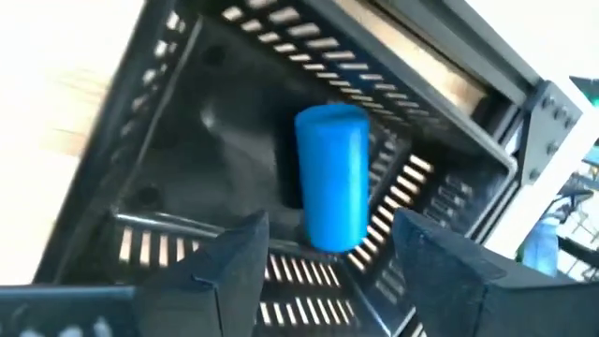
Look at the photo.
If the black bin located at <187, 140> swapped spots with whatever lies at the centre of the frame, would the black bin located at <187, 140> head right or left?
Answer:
right
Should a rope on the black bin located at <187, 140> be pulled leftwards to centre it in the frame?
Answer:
no
